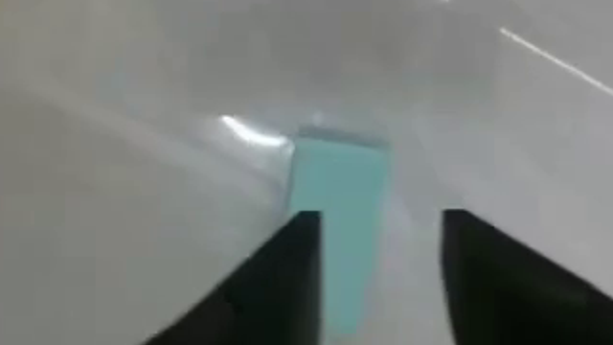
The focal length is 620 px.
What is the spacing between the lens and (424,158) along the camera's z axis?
0.709 ft

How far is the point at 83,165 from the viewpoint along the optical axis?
0.223m

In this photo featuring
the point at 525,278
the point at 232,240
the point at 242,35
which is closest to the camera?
the point at 525,278

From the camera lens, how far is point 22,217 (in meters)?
0.229

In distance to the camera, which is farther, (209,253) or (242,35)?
(209,253)

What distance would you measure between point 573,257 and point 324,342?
97 mm

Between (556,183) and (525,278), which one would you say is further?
(556,183)

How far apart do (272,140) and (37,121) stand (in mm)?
82

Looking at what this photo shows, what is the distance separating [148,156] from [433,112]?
0.100 meters

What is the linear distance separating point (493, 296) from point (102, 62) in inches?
6.59

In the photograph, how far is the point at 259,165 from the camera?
21.9 centimetres

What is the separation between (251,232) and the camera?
8.92 inches

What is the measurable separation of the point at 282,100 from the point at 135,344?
0.358ft

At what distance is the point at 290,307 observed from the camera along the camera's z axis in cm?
7.2

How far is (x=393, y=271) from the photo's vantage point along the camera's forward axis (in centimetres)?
22.9

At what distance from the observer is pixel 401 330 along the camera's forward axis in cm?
23.5

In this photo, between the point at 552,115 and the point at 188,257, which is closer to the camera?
the point at 552,115

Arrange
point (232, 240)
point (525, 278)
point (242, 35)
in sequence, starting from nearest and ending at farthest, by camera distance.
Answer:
point (525, 278), point (242, 35), point (232, 240)

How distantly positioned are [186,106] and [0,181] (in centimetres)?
7.3

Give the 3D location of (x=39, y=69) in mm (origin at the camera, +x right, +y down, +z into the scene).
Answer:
(-90, -35, 214)

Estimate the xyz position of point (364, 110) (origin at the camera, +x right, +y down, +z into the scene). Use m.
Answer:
(0.020, -0.021, 0.212)

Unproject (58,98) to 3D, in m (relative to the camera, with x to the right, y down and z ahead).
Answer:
(-0.084, -0.025, 0.216)

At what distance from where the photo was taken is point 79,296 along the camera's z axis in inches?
9.32
